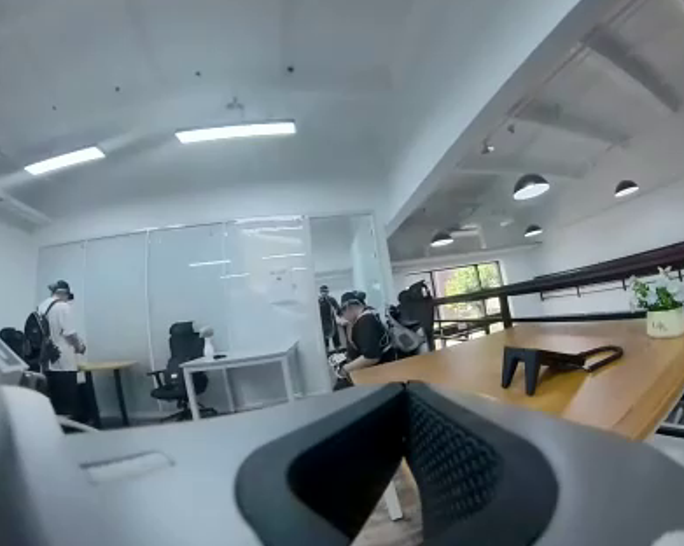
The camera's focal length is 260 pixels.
If I'm looking through this camera, how far away is the surface at (177, 91), in cm?

Approx. 270 cm

If I'm looking through this camera, how far away is the surface at (555, 359), in cm?

Approx. 50 cm

If I'm looking through this camera, how far away is the surface at (581, 147), in cm?

Approx. 363 cm

If I'm looking through this camera, how far away is the surface at (375, 179), in cm?

Approx. 385 cm

If I'm looking through this camera, how far away is the surface at (473, 238), in cm?

Approx. 580 cm

If I'm looking through this camera, how far away is the surface at (469, 9), in cm?

Approx. 126 cm

